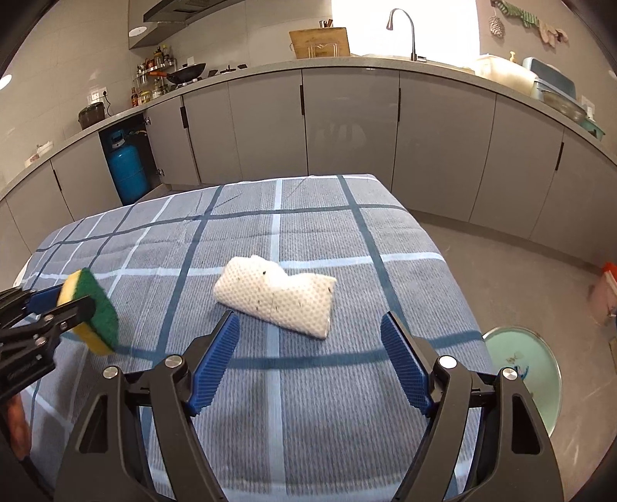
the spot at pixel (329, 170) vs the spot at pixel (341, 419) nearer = the spot at pixel (341, 419)
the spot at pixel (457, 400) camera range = 51 mm
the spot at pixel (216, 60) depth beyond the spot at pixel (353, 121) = 419 mm
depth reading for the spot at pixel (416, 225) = 287 mm
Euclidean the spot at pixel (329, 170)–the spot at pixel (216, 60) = 1438 mm
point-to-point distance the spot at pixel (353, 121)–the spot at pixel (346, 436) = 1067 mm
